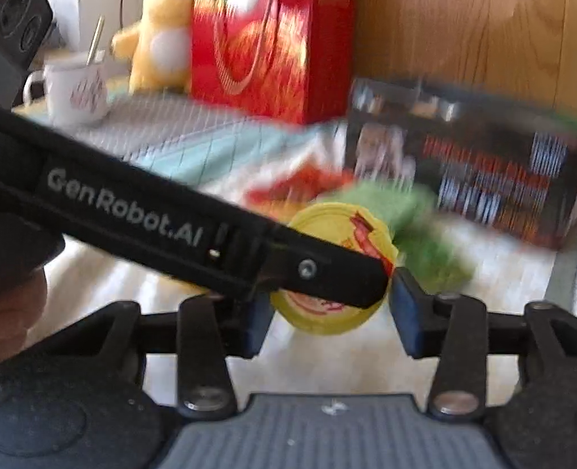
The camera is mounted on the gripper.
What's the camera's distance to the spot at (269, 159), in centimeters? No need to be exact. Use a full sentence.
From the viewpoint of this photo, the spot at (269, 159) is 40 cm away.
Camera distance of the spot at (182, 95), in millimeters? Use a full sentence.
The camera sees the spot at (182, 95) at a depth of 601 mm.
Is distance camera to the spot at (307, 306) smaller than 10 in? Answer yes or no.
yes
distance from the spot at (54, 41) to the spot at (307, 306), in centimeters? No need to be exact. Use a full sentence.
The direct distance between the spot at (54, 41) and the spot at (307, 306) works out to 88 cm.
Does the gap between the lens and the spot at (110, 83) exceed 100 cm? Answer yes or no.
no
